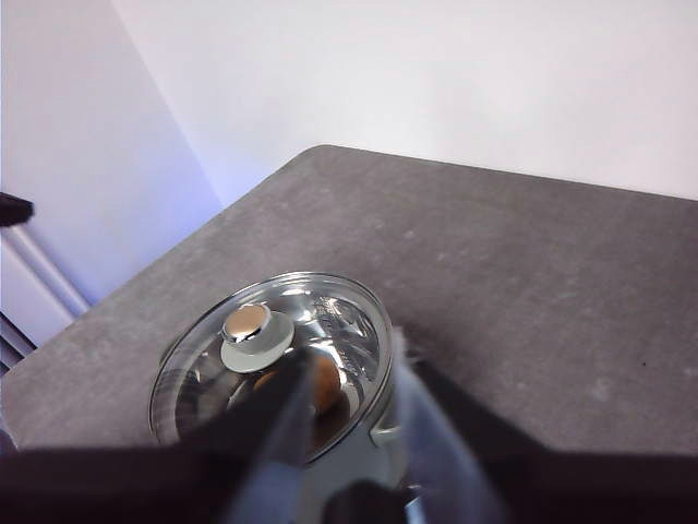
How much more remote from the camera is pixel x=359, y=435 than pixel x=271, y=442?
Answer: 31.1 centimeters.
Assess if pixel x=233, y=49 is at a larger distance from the camera than pixel x=12, y=374. Yes or no?
Answer: yes
In terms of distance to the camera, which is greater: pixel x=407, y=46 or pixel x=223, y=465?
Answer: Pixel x=407, y=46 lies farther out.
From this vantage point, how far off is pixel x=558, y=151?
Answer: 75.2 centimeters or so.
I want to know how far pixel x=12, y=374 is from pixel x=359, y=435.
Answer: I get 66.9 centimeters.
